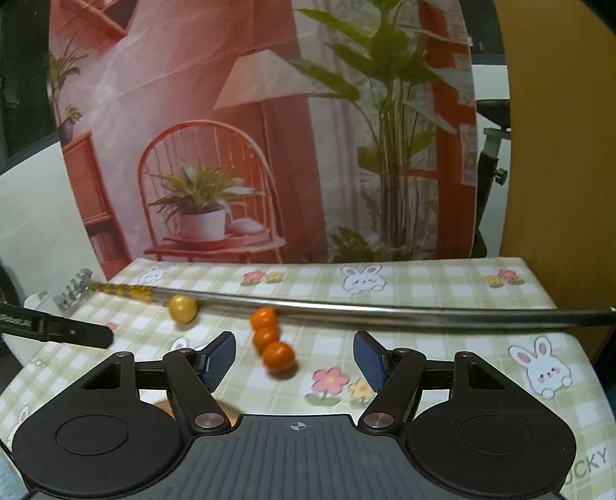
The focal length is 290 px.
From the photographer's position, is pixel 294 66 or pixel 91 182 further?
pixel 91 182

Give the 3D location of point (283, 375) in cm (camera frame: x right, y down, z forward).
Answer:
(-1.5, 12.6, 32.9)

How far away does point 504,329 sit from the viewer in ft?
1.023

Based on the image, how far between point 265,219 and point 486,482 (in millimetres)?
736

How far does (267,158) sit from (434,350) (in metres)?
0.548

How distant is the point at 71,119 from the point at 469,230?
1.253 meters

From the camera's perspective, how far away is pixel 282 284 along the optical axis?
1.665 ft

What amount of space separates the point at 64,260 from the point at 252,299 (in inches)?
52.75

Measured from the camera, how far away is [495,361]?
0.905ft

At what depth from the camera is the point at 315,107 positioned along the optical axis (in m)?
0.568

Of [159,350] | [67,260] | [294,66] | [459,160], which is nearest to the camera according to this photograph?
[159,350]

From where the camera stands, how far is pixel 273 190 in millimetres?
693

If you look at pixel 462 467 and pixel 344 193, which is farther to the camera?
pixel 344 193

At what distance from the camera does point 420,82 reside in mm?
490

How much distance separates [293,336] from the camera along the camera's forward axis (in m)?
0.385

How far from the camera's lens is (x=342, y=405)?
0.281 meters

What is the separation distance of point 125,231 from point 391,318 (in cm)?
85.5

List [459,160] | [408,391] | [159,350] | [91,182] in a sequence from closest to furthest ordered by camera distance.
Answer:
1. [408,391]
2. [159,350]
3. [459,160]
4. [91,182]

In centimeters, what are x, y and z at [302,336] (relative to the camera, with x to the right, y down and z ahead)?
(0.9, 9.0, 38.3)

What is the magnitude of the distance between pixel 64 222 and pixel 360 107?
1.415 m

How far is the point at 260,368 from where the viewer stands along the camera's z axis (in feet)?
1.129

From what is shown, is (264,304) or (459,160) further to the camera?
(459,160)

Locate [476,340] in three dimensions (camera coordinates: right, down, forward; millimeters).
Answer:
(232, 91, 313)
